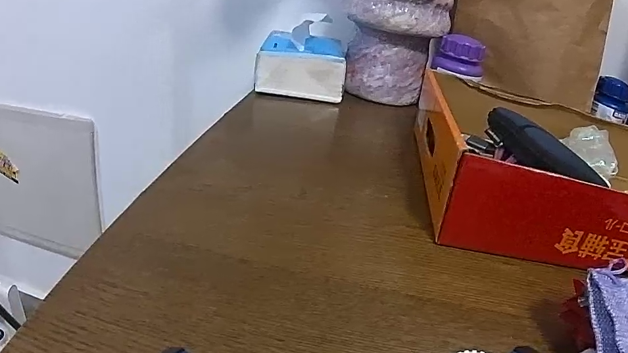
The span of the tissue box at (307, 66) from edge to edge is 4 inches.
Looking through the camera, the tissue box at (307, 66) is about 21 inches away.
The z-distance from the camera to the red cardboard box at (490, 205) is 12 inches.
